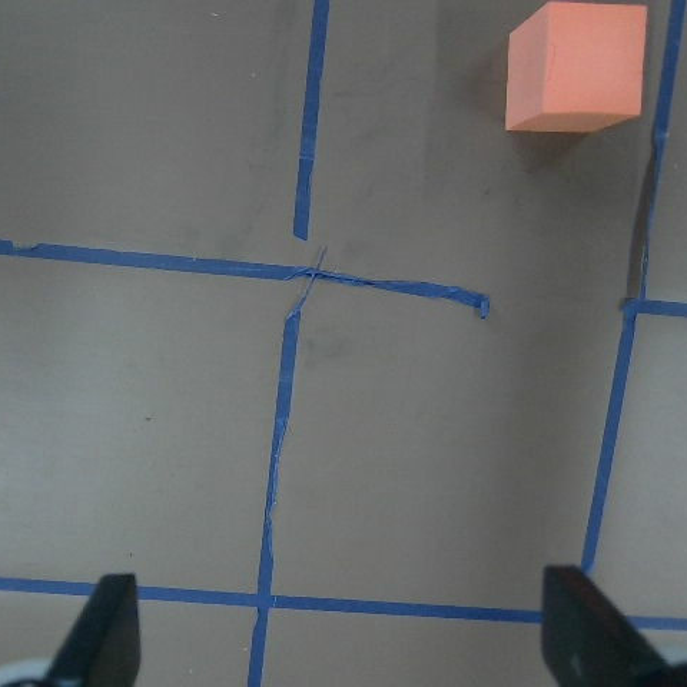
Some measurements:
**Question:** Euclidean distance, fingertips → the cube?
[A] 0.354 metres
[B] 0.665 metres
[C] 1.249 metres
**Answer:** A

